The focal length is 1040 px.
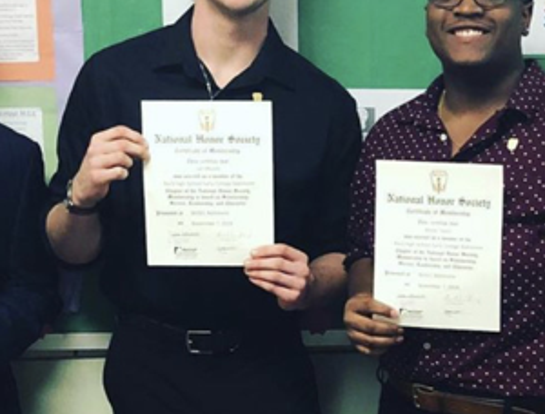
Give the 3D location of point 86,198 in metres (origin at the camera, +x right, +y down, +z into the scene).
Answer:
(-0.30, -0.01, 1.72)

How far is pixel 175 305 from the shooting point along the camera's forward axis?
181 centimetres

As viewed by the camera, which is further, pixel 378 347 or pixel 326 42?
pixel 326 42

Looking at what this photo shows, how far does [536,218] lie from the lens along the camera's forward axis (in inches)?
61.0

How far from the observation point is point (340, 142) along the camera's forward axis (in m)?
1.86

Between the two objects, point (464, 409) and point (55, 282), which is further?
point (55, 282)

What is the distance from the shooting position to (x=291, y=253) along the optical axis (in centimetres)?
168

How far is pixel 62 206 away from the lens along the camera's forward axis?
179 cm

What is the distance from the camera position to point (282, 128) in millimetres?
1827

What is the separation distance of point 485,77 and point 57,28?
851mm

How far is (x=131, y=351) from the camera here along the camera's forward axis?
6.10 ft

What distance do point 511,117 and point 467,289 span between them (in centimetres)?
28

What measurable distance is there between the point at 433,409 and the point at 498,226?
1.03 ft

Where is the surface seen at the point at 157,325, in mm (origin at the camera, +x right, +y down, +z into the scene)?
(-201, 209, 1841)

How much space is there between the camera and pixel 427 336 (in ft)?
5.35

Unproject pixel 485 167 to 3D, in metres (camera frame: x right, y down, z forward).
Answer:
(0.32, -0.06, 1.54)

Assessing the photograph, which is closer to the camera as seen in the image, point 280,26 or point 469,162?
point 469,162

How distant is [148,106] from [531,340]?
703mm

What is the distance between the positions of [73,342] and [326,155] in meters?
0.64

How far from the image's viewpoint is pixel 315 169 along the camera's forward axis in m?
1.81

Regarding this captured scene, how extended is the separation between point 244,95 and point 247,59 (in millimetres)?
76
